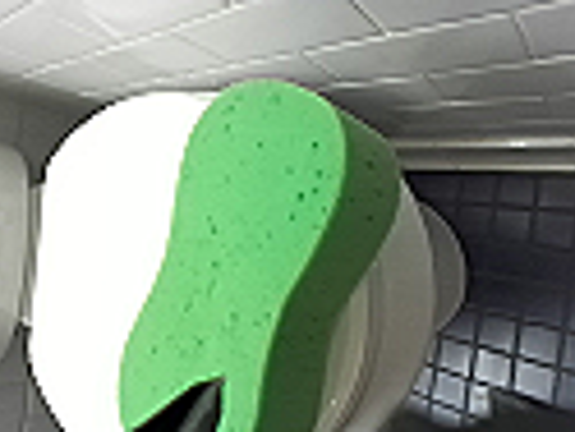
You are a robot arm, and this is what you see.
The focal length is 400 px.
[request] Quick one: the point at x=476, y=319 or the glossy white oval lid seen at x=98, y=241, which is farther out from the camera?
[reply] the point at x=476, y=319
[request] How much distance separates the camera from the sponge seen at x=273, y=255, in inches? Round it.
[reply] approx. 8 in
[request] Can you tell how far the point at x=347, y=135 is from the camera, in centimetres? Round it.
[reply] approx. 18 cm
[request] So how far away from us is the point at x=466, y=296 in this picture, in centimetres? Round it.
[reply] approx. 62 cm
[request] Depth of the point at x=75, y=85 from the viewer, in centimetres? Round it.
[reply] approx. 54 cm
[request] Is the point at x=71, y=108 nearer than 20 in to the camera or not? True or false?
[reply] false
